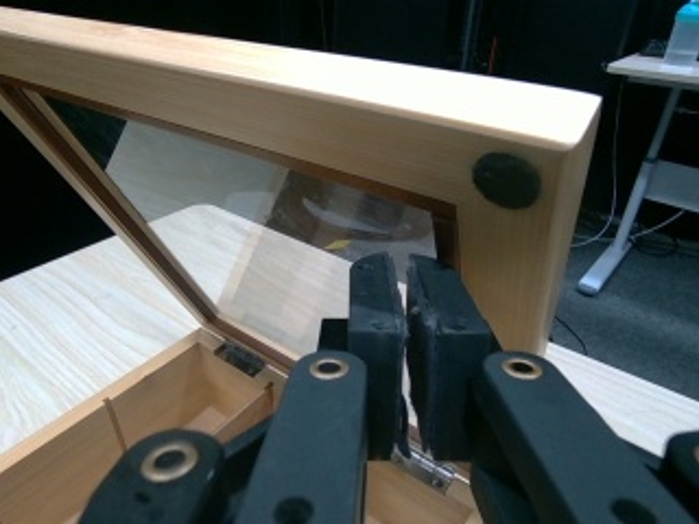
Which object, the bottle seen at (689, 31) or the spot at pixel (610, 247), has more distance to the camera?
The spot at pixel (610, 247).
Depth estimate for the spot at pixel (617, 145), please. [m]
1.86 metres.
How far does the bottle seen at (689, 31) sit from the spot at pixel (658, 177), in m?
0.57 metres.
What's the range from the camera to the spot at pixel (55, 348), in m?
0.43 metres.
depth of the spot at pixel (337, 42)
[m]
1.75 metres.
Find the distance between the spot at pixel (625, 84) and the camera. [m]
1.74 metres.
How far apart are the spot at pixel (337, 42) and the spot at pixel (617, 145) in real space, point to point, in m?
1.16 metres.
